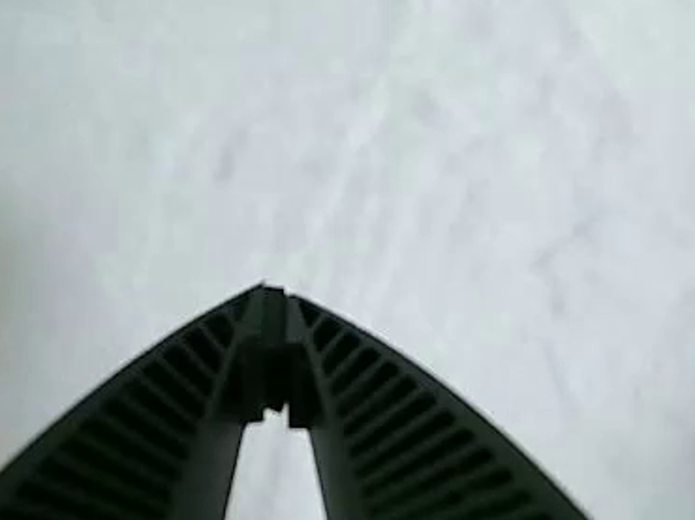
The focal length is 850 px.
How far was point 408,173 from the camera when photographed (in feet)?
0.605

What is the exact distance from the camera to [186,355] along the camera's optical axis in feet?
0.373

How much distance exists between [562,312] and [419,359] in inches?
1.39

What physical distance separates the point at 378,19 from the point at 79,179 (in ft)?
0.243

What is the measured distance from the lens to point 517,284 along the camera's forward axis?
0.648ft

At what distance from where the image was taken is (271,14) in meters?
0.168

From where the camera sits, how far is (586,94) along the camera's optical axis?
0.578 ft

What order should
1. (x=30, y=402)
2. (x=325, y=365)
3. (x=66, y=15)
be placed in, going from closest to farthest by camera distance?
1. (x=325, y=365)
2. (x=66, y=15)
3. (x=30, y=402)

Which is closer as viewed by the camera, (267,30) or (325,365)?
(325,365)

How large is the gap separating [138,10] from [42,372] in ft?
0.307

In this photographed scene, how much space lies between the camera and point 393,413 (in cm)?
10.3

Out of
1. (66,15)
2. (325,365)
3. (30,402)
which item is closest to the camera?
(325,365)

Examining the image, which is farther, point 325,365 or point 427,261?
point 427,261

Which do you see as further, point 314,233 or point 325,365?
point 314,233

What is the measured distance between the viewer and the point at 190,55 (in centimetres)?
17.2

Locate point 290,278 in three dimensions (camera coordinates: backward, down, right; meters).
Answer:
(-0.196, 0.004, -0.013)

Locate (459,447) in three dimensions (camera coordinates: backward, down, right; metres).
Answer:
(-0.098, 0.021, 0.013)

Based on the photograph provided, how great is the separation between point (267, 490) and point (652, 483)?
0.099 metres

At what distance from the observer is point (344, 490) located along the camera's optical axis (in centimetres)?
9.4

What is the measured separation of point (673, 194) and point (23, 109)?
0.141m

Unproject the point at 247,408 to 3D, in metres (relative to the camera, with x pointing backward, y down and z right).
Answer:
(-0.119, 0.020, -0.014)

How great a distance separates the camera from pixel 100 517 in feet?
0.288
